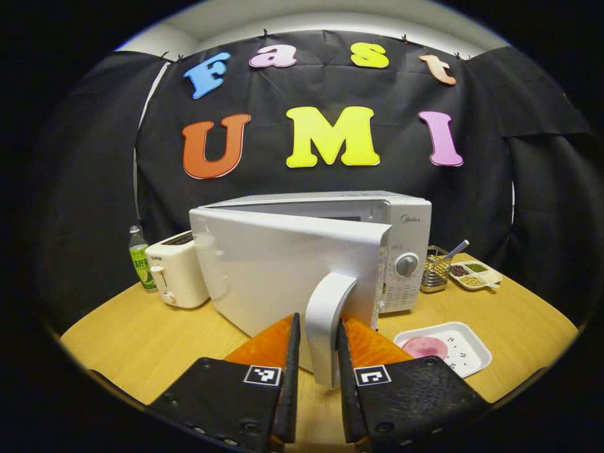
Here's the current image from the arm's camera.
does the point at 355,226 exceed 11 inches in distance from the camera No
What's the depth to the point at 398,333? ~11 inches
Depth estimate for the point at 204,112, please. ~26 inches
